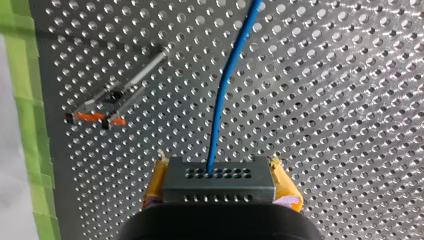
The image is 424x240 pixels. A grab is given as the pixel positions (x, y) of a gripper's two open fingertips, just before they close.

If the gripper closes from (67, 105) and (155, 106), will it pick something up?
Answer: Yes

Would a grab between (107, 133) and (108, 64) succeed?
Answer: Yes

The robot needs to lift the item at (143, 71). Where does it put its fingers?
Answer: [[73, 94], [147, 112]]

